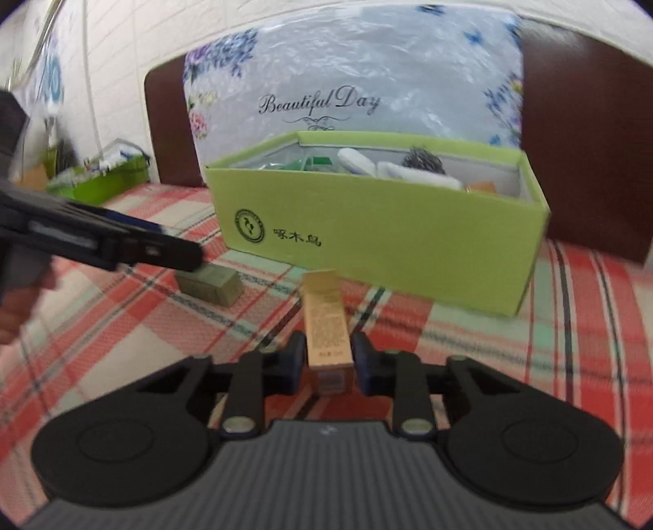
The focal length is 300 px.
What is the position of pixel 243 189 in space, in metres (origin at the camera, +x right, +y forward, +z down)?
(-0.072, 0.245, -0.065)

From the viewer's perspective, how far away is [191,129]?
1.471 feet

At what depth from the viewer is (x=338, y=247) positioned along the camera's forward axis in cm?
23.1

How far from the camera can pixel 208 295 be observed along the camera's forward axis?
0.232m

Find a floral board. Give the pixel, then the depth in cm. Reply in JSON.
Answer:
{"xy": [351, 82], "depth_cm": 30.0}

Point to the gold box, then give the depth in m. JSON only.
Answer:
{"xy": [327, 326], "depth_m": 0.135}

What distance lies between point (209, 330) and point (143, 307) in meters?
0.085

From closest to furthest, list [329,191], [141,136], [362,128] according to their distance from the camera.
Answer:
[329,191] → [362,128] → [141,136]

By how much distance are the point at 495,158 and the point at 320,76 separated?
0.221 m

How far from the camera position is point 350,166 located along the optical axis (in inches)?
9.92

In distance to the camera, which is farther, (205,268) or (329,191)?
(205,268)

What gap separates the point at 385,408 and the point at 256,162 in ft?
0.893

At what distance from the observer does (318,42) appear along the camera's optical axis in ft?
0.943

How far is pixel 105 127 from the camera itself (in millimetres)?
624

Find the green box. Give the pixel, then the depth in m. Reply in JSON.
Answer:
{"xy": [384, 228], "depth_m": 0.201}

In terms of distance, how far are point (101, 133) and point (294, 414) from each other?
95.3 cm

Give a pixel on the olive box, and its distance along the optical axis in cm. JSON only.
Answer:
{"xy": [208, 285], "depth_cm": 22.6}

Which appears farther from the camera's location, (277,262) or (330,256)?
(277,262)

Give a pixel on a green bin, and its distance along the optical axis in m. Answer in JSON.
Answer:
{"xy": [102, 179], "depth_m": 0.509}

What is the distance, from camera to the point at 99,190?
50.8cm

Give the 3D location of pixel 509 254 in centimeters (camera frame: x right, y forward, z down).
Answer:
(11.2, 16.4, -0.7)

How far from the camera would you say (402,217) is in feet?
0.620
